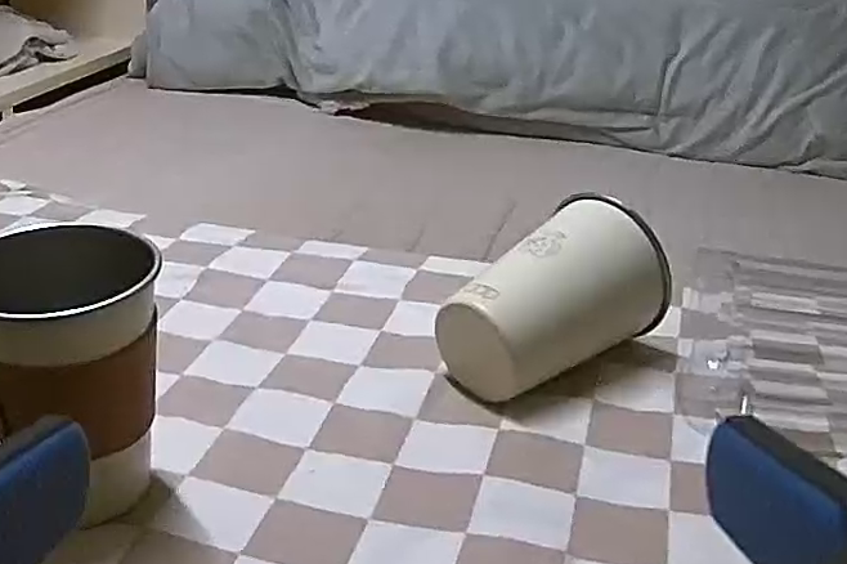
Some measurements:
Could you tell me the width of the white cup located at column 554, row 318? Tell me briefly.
2.7 in or so.
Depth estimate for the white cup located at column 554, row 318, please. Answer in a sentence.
The camera is 17.5 in from the white cup located at column 554, row 318.
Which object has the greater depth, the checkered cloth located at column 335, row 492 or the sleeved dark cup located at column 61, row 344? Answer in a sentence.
That's the checkered cloth.
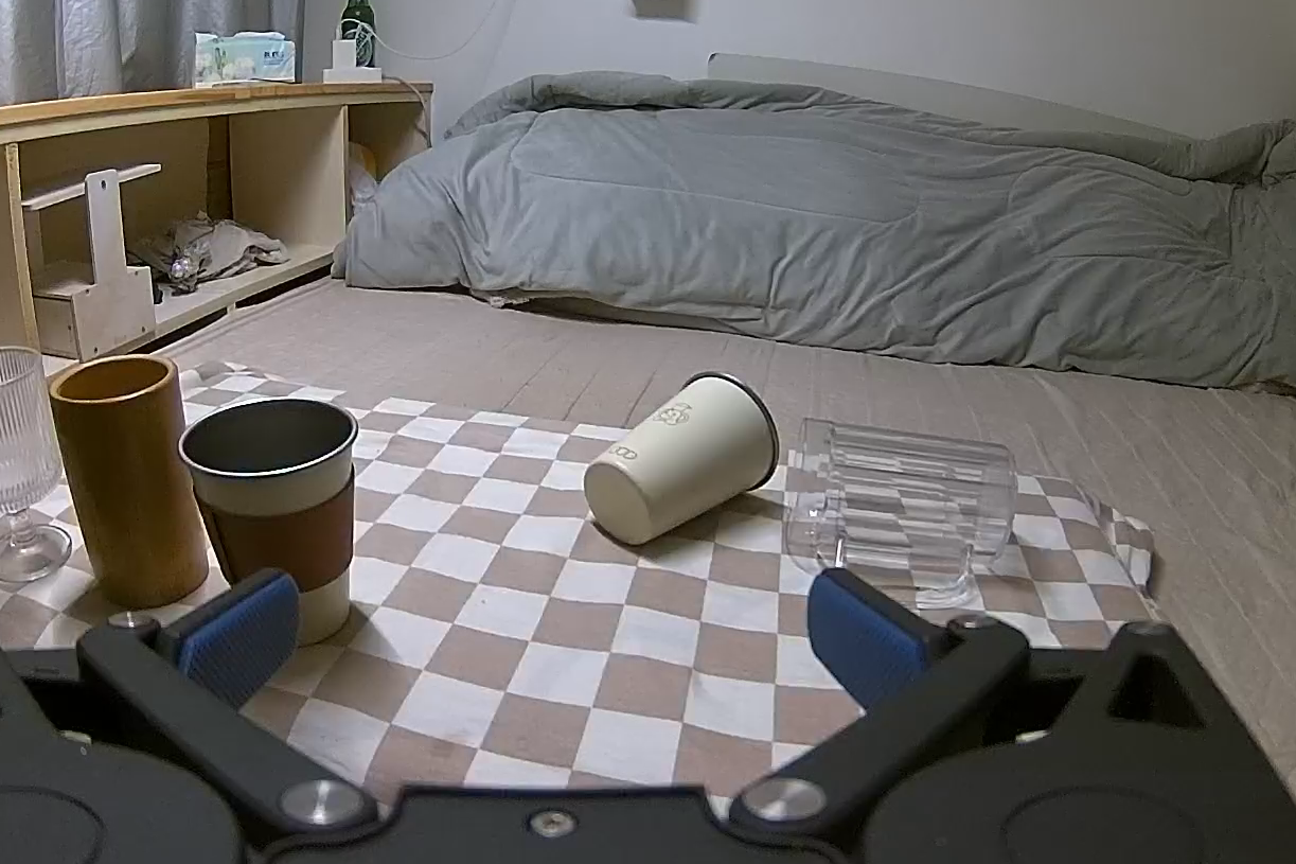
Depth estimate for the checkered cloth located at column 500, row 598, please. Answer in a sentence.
The camera is 15.8 in from the checkered cloth located at column 500, row 598.
